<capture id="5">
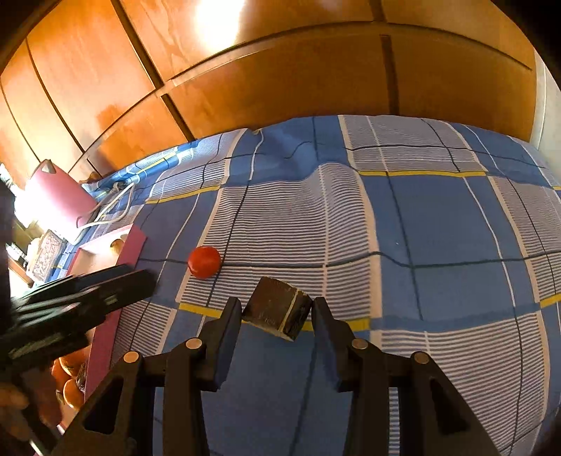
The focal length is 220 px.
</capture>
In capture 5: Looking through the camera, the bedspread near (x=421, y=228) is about 5.9 inches away.
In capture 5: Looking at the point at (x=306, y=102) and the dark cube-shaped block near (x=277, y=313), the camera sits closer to the dark cube-shaped block near (x=277, y=313).
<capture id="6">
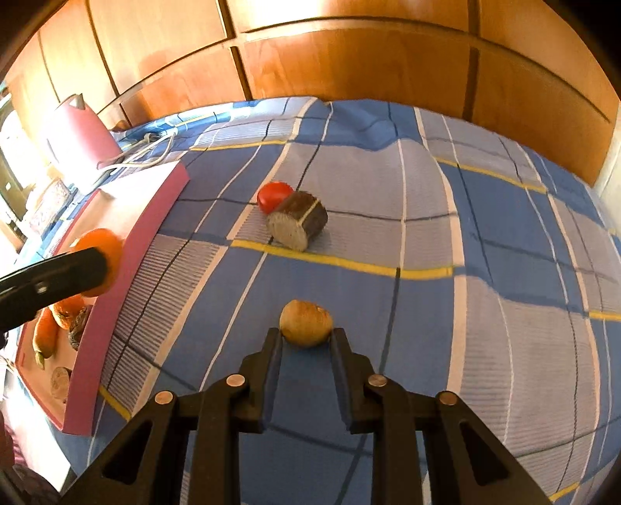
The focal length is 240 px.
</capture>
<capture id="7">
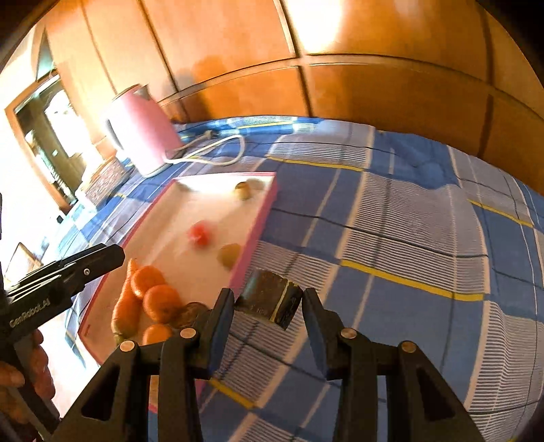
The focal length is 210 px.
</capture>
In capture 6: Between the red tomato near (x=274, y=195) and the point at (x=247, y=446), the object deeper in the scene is the red tomato near (x=274, y=195).
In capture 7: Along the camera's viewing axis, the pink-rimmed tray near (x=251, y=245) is 8.5 inches out.
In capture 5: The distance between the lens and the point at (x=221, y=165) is 10.9 inches.
